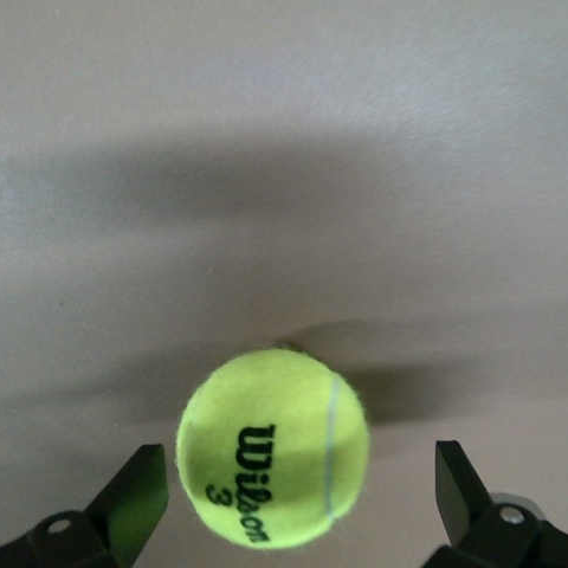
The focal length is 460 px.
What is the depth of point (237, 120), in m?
0.160
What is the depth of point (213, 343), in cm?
18.6
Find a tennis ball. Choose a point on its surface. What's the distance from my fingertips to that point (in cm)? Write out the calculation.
Where the fingertips would meet: pixel (301, 452), depth ≈ 16.4 cm
Tennis ball: pixel (272, 437), depth ≈ 13.7 cm
Ahead = object depth - fingertip depth = 13.7 - 16.4 = -2.7 cm
Right of the fingertips ≈ -0.7 cm
Down from the fingertips ≈ -1.4 cm
Total distance = sqrt(ahead^2 + right^2 + down^2) = sqrt((-2.7)^2 + (-0.7)^2 + (-1.4)^2) = 3.1 cm
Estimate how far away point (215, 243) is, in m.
0.173
